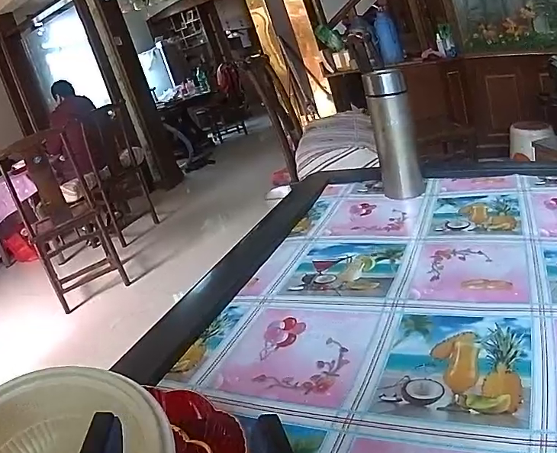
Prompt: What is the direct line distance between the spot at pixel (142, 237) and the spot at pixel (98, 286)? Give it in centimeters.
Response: 68.5cm.

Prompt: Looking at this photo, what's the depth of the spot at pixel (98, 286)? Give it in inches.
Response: 105.8in.

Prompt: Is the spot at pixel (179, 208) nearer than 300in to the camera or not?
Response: Yes.

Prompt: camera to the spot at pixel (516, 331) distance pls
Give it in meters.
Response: 0.359m.

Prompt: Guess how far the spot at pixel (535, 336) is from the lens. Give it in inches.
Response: 13.6in.

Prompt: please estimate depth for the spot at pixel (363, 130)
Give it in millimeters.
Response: 1969mm.

